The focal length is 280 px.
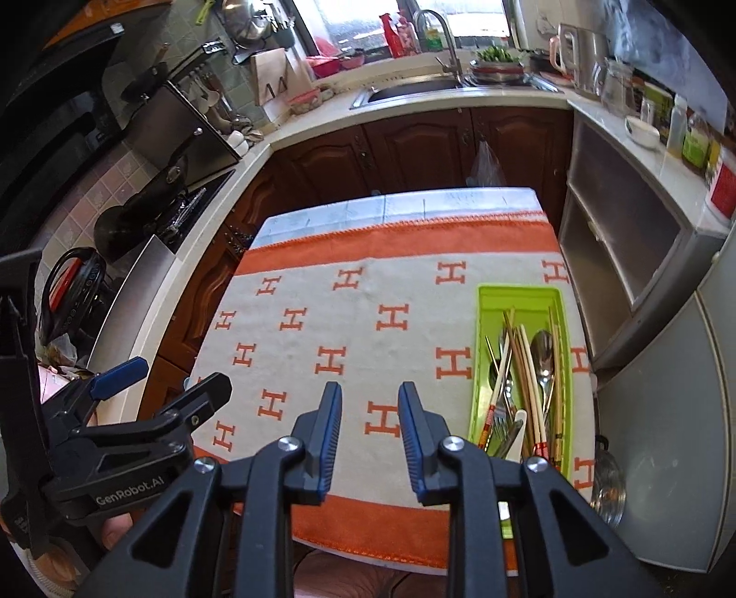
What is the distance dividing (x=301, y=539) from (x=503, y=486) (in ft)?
1.131

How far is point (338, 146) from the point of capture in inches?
33.86

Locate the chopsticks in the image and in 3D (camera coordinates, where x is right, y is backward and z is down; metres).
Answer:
(528, 368), at (0.189, -0.294, 0.061)

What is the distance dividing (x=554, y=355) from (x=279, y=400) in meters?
0.381

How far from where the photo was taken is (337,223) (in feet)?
1.925

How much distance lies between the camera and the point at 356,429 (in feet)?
1.115

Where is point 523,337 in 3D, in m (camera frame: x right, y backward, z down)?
(0.192, -0.314, 0.026)

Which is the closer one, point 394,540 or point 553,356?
point 394,540

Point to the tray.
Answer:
[481,359]

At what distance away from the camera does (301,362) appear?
0.420 metres

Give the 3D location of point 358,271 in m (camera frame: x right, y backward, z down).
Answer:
(-0.019, -0.484, -0.080)

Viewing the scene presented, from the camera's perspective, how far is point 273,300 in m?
0.512

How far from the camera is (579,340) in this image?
0.305 metres

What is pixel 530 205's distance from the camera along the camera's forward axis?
0.460 metres

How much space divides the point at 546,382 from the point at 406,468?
0.652ft

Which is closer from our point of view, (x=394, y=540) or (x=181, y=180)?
(x=394, y=540)

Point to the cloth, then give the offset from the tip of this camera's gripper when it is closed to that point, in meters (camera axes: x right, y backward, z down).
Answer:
[322, 323], offset (-0.076, -0.318, -0.027)

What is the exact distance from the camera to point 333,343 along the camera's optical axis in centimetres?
42.0

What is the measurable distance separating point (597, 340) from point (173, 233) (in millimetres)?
1354

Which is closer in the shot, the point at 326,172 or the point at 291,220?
the point at 291,220
